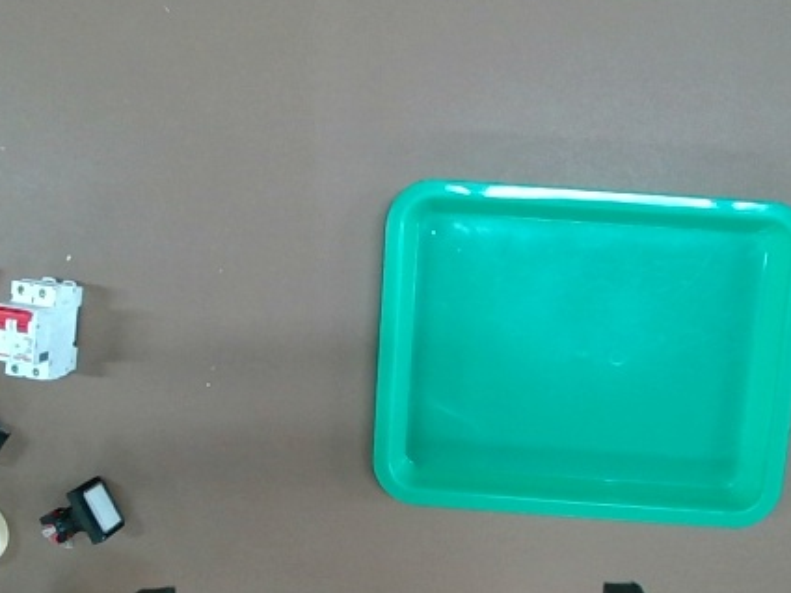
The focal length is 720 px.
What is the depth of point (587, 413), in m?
0.604
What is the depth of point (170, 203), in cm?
59.5
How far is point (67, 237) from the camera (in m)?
0.602
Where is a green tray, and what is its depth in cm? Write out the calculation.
Pixel: (592, 346)
Edges: (580, 515), (602, 192)
Apparent span = √((602 − 580)² + (515 − 192)²) = 324 px
Real span ≈ 25.9 cm
Distance = focal length × real span / apparent span = 720 × 25.9 / 324 = 57.6 cm
